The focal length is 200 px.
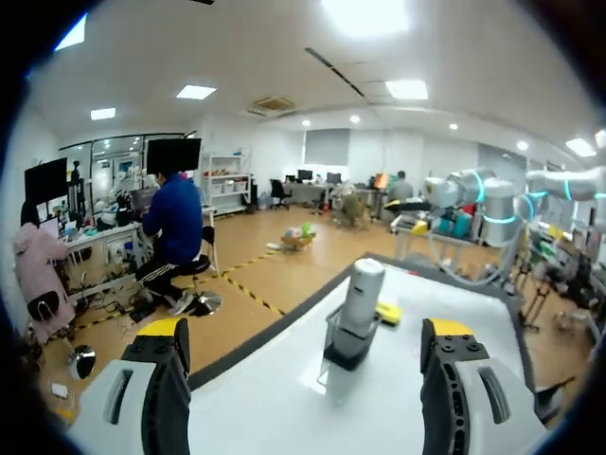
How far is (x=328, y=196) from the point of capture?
5.323 m

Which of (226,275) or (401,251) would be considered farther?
(226,275)

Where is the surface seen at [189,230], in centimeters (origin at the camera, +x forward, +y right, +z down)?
(123.2, -82.5, -2.8)

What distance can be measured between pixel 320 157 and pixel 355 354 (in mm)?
5791

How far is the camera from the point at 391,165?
14.591ft

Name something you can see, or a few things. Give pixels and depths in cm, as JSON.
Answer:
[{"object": "probe", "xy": [362, 293], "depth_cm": 26.2}]

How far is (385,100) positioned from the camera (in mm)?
2901

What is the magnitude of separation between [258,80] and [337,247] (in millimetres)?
2998

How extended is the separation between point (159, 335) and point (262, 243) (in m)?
3.063

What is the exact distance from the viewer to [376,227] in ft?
14.095

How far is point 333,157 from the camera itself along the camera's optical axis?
528.9cm

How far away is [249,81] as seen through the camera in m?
2.475

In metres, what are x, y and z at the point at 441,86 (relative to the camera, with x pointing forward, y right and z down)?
(1.796, 1.931, -2.138)

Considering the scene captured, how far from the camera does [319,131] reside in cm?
535.3

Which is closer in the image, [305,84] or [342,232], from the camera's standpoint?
[305,84]

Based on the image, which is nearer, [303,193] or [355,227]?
[355,227]

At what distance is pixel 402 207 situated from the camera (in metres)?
0.525

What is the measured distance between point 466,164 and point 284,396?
17.115 feet
